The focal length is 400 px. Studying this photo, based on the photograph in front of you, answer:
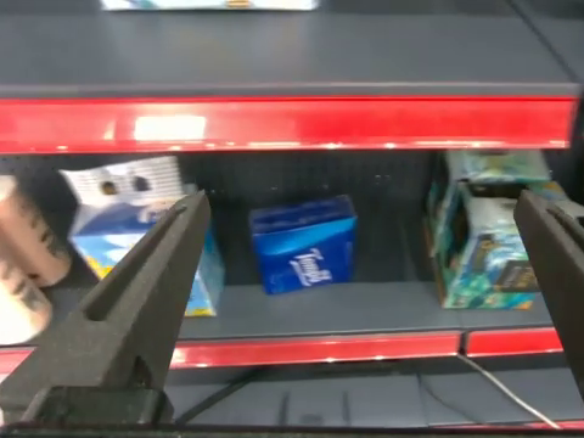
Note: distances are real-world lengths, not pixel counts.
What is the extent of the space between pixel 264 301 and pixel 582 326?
0.59m

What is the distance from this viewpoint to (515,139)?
0.30 metres

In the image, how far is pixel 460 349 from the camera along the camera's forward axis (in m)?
0.61

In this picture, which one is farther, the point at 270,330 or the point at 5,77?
the point at 270,330

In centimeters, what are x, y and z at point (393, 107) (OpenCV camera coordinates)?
(7.6, -8.3, 29.7)

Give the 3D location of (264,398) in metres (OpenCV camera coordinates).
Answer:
(-0.060, 0.412, 0.935)

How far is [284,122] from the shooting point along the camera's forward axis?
0.31 meters

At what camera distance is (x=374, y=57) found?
0.33 meters

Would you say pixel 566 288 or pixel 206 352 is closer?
pixel 566 288

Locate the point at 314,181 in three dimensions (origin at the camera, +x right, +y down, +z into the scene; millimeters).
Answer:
(44, -69, 756)

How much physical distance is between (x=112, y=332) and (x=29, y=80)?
1.078 feet

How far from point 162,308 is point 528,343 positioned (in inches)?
25.96

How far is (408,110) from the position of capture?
0.972ft

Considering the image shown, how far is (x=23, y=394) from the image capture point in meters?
0.07

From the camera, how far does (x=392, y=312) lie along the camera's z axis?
629 mm

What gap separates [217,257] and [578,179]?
66.1 centimetres

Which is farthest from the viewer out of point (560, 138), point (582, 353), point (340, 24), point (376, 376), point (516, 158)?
point (376, 376)

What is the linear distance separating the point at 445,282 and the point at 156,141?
1.544 ft

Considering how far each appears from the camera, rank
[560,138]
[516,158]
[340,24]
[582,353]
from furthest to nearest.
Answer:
1. [516,158]
2. [340,24]
3. [560,138]
4. [582,353]

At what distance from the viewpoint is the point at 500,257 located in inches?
19.92

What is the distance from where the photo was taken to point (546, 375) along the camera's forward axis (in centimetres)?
87.9

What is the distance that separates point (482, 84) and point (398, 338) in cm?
42.3

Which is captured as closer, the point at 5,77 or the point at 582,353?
the point at 582,353
